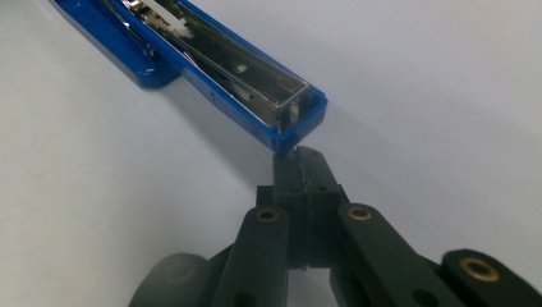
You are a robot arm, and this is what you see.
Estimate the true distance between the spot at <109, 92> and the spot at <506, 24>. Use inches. about 9.2 in
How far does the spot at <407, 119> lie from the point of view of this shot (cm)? about 13.7 cm
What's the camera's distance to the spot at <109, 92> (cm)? about 14.3 cm
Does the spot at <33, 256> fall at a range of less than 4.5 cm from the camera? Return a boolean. false
